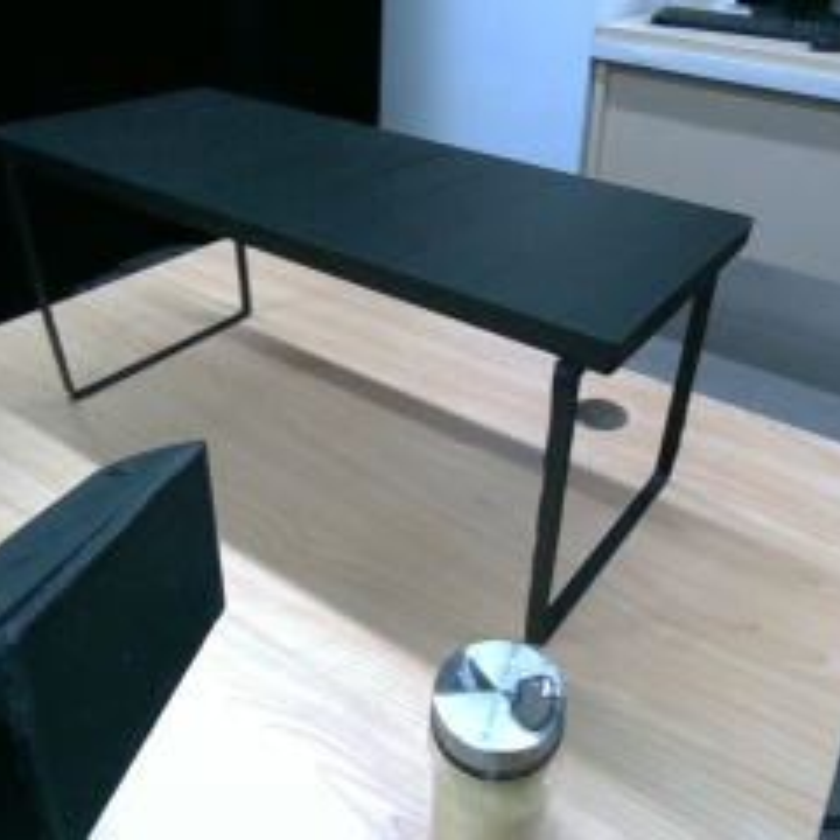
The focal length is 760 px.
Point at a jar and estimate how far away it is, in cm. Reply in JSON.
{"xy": [498, 684], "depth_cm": 34.4}
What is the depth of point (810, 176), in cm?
173.8
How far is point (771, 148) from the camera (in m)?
1.751
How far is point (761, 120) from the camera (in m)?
1.738
